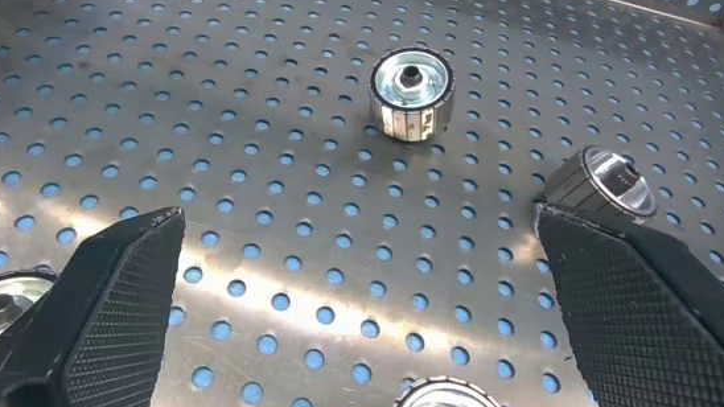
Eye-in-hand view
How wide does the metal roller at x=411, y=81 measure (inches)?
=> 1.4in
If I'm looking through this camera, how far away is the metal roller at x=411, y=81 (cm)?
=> 22.9cm
